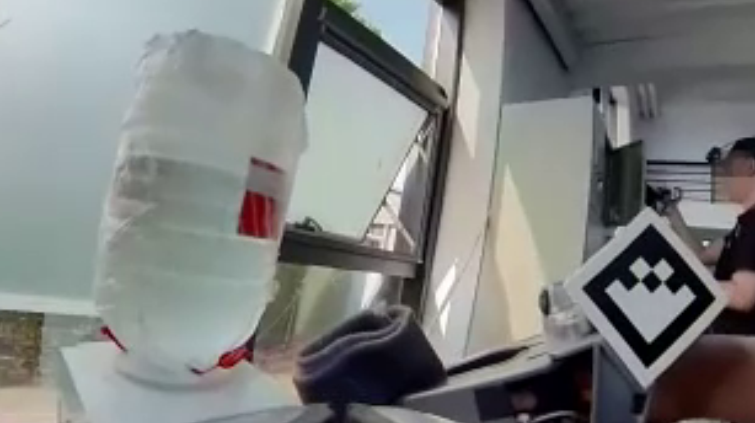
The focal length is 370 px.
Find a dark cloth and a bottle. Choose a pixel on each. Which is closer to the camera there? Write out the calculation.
Dark cloth: pixel (377, 357), depth ≈ 20.7 cm
Bottle: pixel (215, 121), depth ≈ 44.3 cm
Depths: 20.7 < 44.3
Closer: dark cloth
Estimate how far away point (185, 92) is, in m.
0.430
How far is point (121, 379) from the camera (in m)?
0.439
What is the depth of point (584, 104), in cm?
132.1
